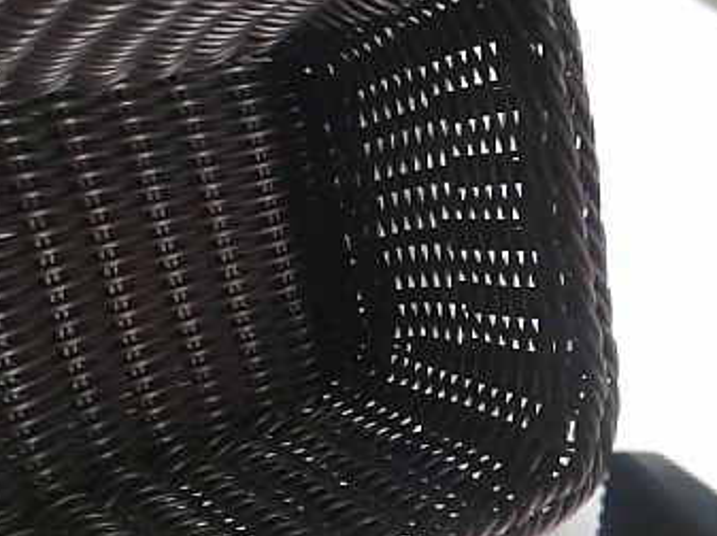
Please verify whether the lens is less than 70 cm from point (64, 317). yes
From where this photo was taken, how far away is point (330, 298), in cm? 40.4
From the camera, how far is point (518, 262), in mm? 347
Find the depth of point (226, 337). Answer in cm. 37.6
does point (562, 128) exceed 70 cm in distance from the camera no
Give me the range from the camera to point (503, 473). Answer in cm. 34.0
